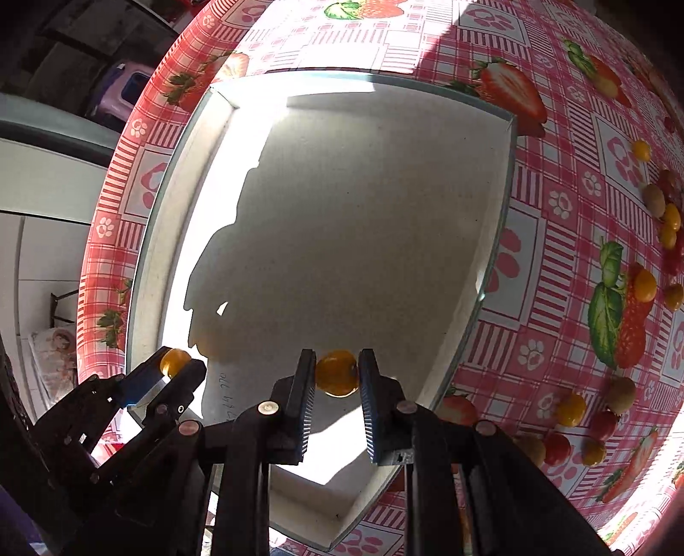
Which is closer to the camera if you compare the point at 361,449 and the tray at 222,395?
The point at 361,449.

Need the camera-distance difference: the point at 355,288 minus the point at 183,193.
-1.1 in.

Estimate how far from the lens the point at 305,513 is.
5.8 in.

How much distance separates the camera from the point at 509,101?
4.5 in.

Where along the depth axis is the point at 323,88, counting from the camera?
5.0 in.

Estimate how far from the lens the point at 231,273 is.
6.5 in.

